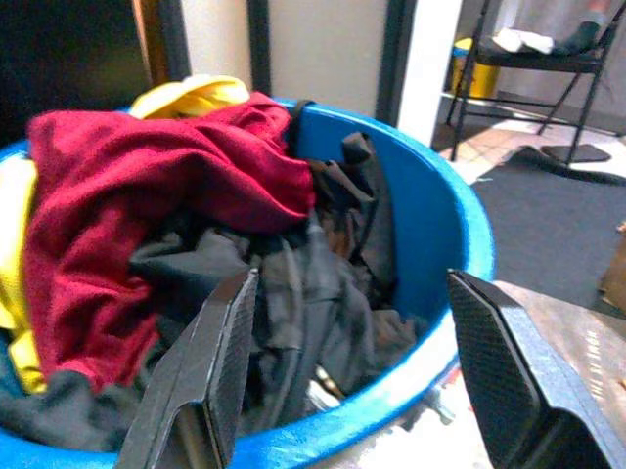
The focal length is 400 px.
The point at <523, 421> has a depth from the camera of 69 mm.
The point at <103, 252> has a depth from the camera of 220 mm.
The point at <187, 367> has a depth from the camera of 73 mm.
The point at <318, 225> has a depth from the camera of 302 mm.
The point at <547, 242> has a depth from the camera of 1035 mm.
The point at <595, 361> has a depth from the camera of 750 mm.
